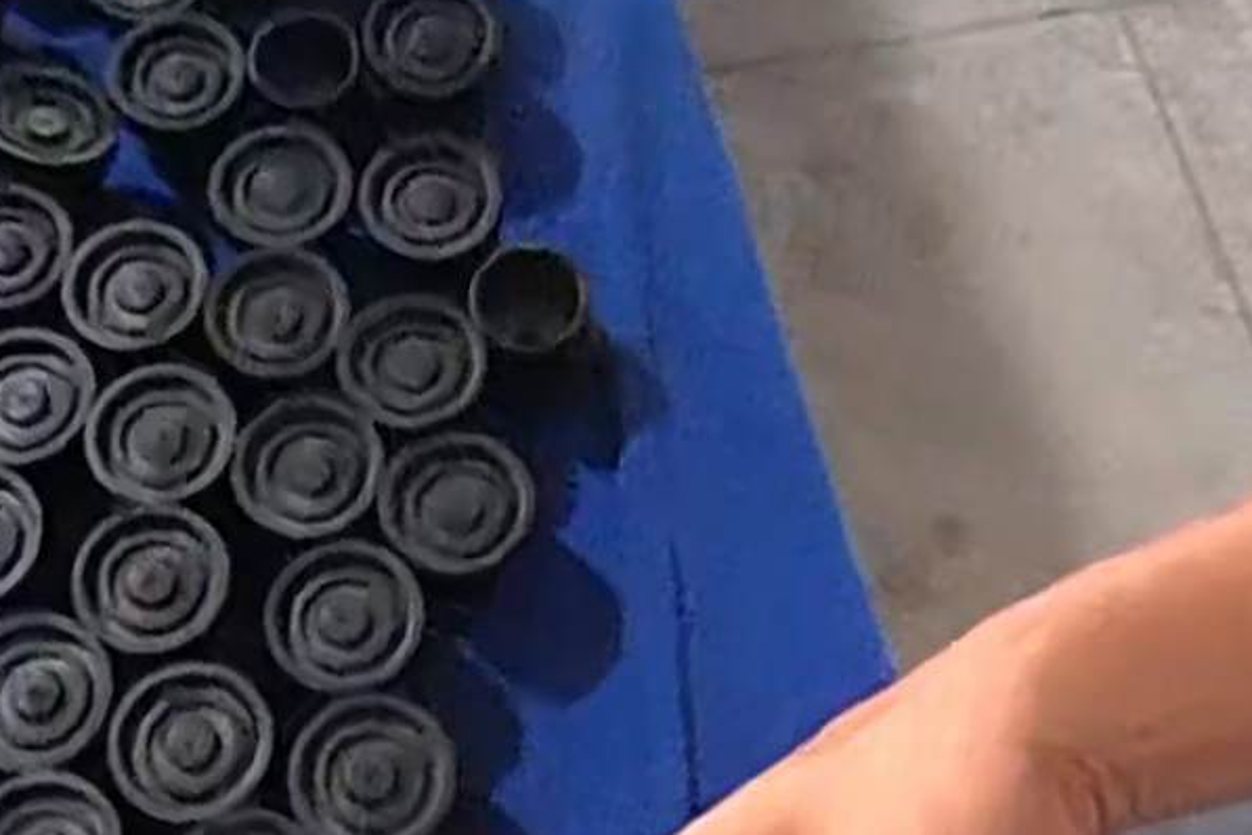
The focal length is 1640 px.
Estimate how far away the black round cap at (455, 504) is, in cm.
38.6
